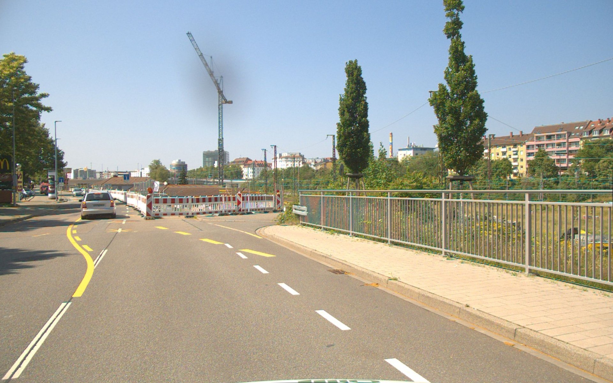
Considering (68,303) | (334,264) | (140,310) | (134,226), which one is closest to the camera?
(140,310)

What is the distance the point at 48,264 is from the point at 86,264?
0.93 metres

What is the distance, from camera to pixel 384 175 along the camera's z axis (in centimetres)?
3229

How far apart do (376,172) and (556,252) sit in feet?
79.1

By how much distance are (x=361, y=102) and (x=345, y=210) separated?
5.79 metres

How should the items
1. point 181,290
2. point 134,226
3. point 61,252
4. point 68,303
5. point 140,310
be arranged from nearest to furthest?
1. point 140,310
2. point 68,303
3. point 181,290
4. point 61,252
5. point 134,226

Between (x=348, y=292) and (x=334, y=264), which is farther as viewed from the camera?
(x=334, y=264)

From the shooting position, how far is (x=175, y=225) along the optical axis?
71.5ft

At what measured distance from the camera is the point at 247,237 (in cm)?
1613

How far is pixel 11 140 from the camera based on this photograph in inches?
1958

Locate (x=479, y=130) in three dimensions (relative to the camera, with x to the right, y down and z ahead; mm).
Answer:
(4343, -1442, 13345)

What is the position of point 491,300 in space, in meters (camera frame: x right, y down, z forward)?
(2.28, 1.35, 6.51)

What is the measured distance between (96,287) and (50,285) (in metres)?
0.90

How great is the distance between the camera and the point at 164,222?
77.7 ft

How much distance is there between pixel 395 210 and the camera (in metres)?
12.7

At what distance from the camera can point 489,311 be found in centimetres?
605

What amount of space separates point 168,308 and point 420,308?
3.28m

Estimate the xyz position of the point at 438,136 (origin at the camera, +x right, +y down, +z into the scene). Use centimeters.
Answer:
(332, -130, 1347)

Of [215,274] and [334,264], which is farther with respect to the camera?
[334,264]

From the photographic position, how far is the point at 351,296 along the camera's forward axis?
293 inches

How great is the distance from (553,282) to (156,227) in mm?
16350

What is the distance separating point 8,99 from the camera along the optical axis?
158 ft
